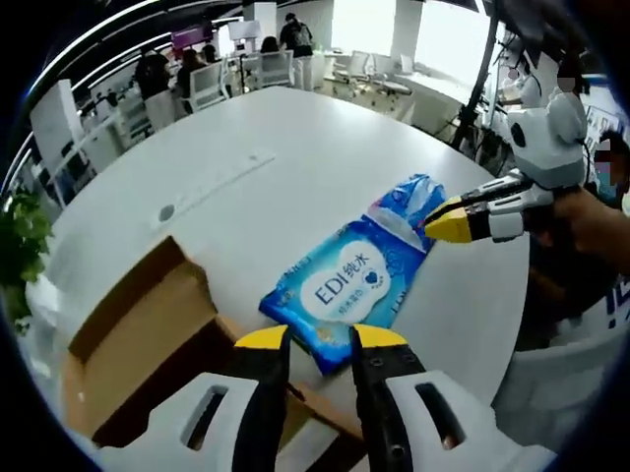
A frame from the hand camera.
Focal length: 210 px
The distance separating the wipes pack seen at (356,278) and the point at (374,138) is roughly 40.7 centimeters.
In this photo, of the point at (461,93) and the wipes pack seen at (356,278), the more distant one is the point at (461,93).
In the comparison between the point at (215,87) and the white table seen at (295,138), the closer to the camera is the white table seen at (295,138).
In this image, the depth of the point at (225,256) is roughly 26.6 centimeters.
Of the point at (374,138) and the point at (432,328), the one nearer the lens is the point at (432,328).
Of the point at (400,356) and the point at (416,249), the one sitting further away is the point at (416,249).
